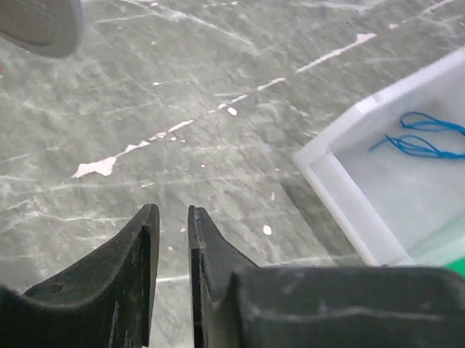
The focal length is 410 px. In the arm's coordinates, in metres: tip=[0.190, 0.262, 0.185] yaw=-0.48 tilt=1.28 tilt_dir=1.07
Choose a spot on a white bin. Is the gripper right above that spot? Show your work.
White bin: at (419, 209)
Going straight down, the gripper lands at: (172, 281)
Error right in the image ≈ 0.207 m
Error up in the image ≈ 0.059 m
Image right, in the arm's axes = (cos(yaw), sin(yaw)) = (cos(-0.48), sin(-0.48)) = (0.887, -0.462)
Image up, in the arm's axes = (-sin(yaw), cos(yaw)) = (0.462, 0.887)
Move = error right × image right + error up × image up = 0.207 × (0.887, -0.462) + 0.059 × (0.462, 0.887) = (0.211, -0.043) m
Goal = tip + move = (0.190, 0.262) + (0.211, -0.043) = (0.401, 0.219) m
Length of the move = √(0.211² + (-0.043)²) = 0.215 m
Lined up (within 0.02 m)? 0.215 ≥ 0.02, so no
